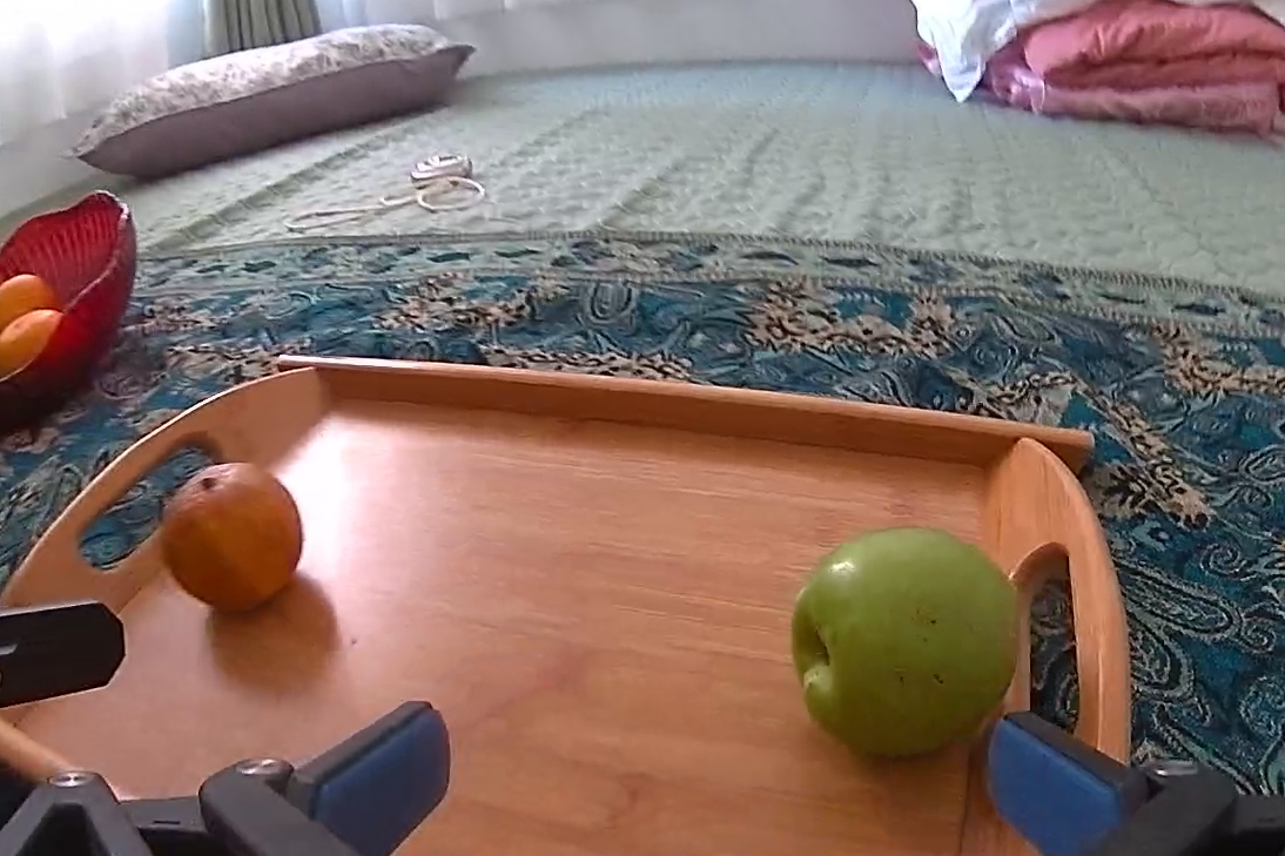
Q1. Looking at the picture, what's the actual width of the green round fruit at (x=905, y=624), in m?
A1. 0.056 metres

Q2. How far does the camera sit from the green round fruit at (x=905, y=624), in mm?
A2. 196 millimetres

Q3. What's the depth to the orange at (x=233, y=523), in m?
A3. 0.253 metres

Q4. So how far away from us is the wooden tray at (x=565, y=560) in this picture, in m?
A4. 0.294 metres

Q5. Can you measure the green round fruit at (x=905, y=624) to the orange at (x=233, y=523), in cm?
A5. 20.9 centimetres

